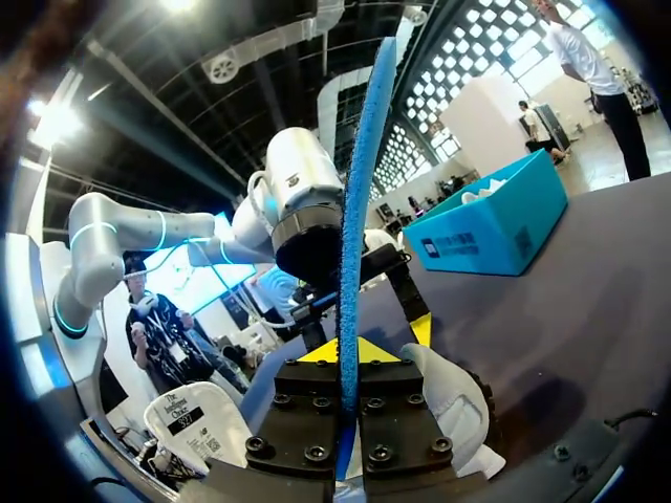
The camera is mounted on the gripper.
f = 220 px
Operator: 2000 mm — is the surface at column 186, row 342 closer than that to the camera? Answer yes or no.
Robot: Yes.
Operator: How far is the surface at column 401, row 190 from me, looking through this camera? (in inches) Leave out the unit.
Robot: 292.7
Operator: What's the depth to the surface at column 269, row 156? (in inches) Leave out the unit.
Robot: 12.1
